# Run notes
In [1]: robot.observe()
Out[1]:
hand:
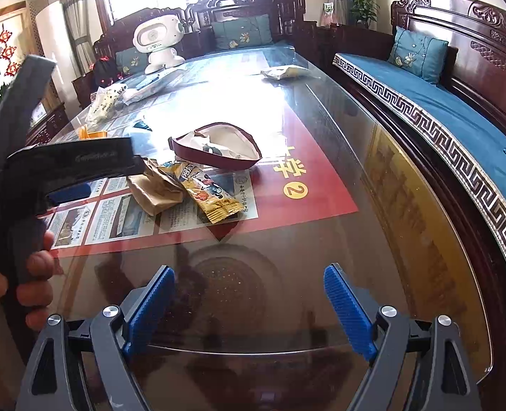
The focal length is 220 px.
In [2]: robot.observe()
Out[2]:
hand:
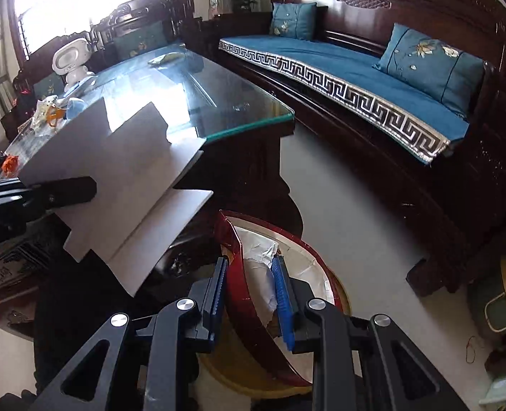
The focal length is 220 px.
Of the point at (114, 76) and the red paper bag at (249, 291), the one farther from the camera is the point at (114, 76).
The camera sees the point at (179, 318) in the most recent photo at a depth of 6.6 cm.
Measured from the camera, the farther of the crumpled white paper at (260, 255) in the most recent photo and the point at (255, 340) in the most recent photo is the crumpled white paper at (260, 255) in the most recent photo.
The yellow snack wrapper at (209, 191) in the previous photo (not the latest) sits 19.8 cm from the camera.
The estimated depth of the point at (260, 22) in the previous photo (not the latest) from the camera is 144.5 cm.
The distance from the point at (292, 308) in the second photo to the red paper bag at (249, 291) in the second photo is 3.0 cm.
